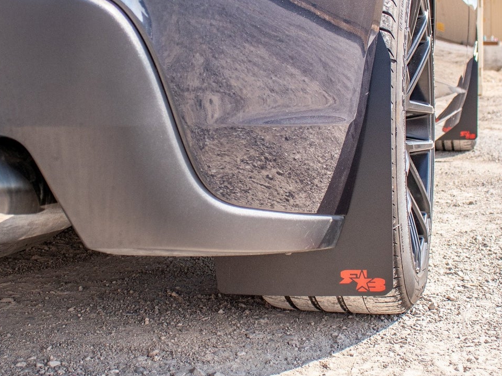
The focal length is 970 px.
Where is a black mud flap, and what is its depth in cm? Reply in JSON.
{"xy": [358, 229], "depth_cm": 201.6}
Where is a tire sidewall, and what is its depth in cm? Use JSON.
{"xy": [400, 150], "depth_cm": 209.4}
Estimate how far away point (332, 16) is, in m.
1.919
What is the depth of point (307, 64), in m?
1.874
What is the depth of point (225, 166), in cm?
177.4
